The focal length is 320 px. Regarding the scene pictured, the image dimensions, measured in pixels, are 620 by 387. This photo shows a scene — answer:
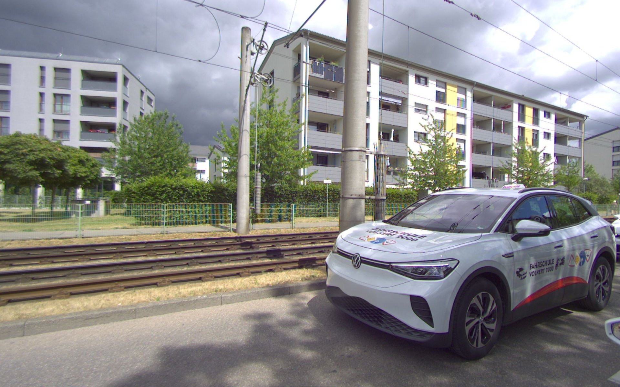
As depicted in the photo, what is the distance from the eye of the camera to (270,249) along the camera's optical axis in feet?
28.1

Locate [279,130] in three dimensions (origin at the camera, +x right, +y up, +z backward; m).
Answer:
(-1.68, 3.23, -16.23)

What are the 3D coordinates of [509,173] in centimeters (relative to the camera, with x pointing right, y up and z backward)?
(2099, 231, -3388)

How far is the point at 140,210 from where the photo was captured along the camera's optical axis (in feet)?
44.5

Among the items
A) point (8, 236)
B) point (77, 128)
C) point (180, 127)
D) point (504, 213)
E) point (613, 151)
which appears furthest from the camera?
point (613, 151)

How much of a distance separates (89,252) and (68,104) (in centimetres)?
3688

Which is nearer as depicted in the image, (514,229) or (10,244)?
(514,229)

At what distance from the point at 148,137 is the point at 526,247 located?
2279cm

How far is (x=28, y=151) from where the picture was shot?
14768mm

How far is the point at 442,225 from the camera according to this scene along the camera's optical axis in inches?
139

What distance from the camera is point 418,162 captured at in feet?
91.0

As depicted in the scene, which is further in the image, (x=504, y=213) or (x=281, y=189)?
(x=281, y=189)

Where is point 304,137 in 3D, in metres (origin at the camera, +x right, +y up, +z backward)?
(-0.64, 4.45, -25.27)

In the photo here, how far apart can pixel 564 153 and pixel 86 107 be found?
62918 mm

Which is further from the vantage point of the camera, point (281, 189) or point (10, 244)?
point (281, 189)

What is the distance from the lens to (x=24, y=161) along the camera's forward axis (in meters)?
14.6

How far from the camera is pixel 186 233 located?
11.5 meters

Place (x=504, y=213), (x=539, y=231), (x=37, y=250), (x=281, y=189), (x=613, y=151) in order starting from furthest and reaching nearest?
(x=613, y=151), (x=281, y=189), (x=37, y=250), (x=504, y=213), (x=539, y=231)

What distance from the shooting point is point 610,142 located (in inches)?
2546

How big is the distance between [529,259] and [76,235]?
1217cm

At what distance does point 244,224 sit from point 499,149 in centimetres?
3872

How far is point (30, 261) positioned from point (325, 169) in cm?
2095

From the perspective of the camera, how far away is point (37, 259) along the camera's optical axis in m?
7.31
